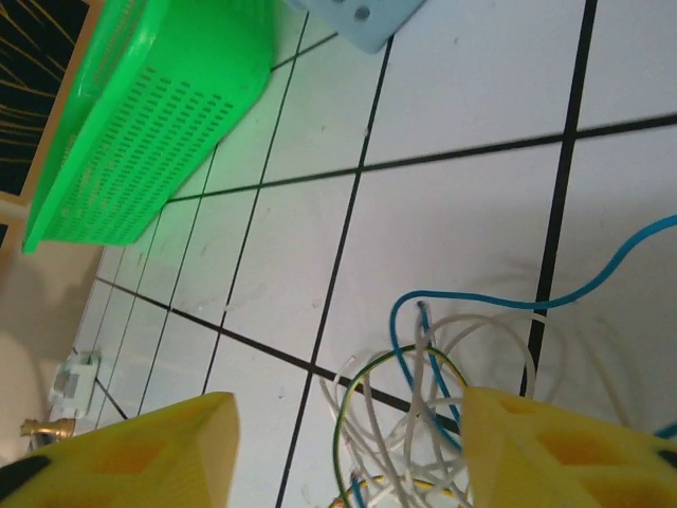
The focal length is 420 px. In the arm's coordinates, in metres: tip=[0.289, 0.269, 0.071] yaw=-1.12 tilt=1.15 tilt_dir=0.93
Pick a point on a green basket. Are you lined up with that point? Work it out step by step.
Green basket: pixel (138, 116)
Where the gripper would land if lowered straight down: (486, 428)
Offset right in the picture ~ -0.183 m
Offset up in the picture ~ 0.216 m
Picture right, in the arm's axes = (cos(yaw), sin(yaw)) = (cos(-1.12), sin(-1.12)) = (0.436, -0.900)
Picture up, in the arm's axes = (-sin(yaw), cos(yaw)) = (0.900, 0.436)
Move = offset right * picture right + offset up * picture up = -0.183 * (0.436, -0.900) + 0.216 * (0.900, 0.436) = (0.115, 0.259) m
New position = tip + move = (0.289, 0.269) + (0.115, 0.259) = (0.404, 0.528) m
Distance to move = sqrt(0.115**2 + 0.259**2) = 0.283 m
Lined up (within 0.02 m)? 0.283 >= 0.02, so no
